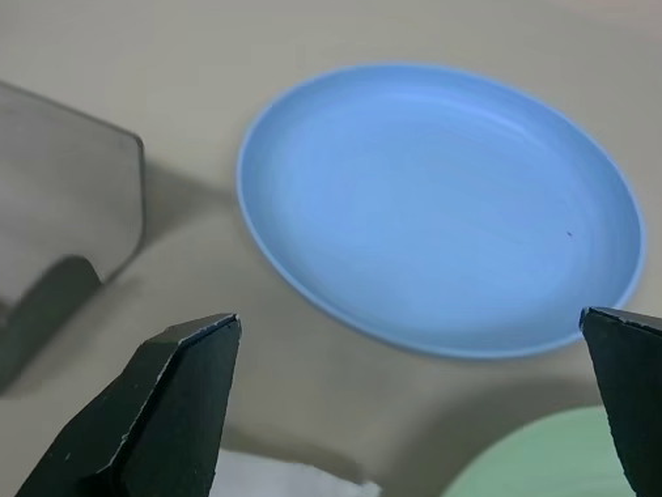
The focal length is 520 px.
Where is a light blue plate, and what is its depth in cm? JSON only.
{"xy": [427, 202], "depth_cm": 26.1}
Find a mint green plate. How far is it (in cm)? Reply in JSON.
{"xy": [548, 491], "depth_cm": 17.8}
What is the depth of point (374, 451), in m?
0.187
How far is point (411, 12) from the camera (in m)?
0.367
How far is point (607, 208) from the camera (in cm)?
26.5
